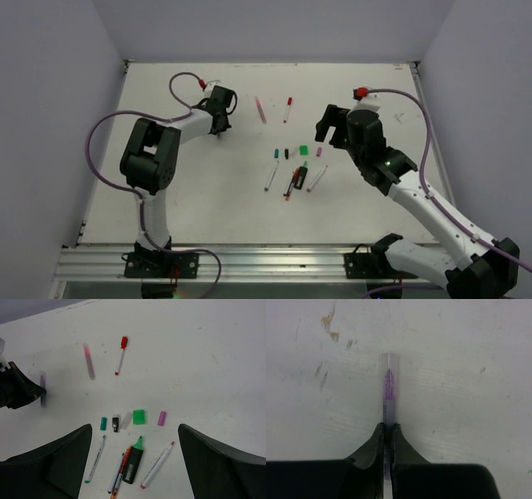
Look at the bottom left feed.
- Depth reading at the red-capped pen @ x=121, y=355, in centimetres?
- 42.3 centimetres
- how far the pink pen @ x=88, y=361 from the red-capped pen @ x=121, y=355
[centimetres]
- 9.6 centimetres
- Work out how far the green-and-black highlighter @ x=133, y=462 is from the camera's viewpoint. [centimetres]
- 33.7 centimetres
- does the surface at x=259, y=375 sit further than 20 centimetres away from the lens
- yes
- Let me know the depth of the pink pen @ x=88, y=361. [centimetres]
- 44.9 centimetres
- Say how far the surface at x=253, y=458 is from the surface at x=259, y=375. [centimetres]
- 32.6 centimetres
